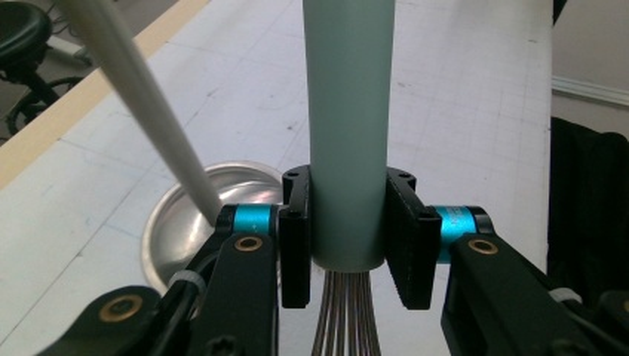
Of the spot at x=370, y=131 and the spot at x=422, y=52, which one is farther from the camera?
The spot at x=422, y=52

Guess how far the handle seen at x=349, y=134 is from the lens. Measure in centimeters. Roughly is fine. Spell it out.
Nine centimetres

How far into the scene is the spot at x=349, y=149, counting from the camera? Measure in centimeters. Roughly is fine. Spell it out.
Nine centimetres

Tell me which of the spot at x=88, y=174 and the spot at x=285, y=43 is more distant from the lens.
The spot at x=285, y=43

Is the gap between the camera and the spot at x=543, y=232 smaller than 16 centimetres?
Nope

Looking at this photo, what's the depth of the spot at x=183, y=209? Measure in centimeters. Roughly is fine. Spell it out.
Thirty centimetres

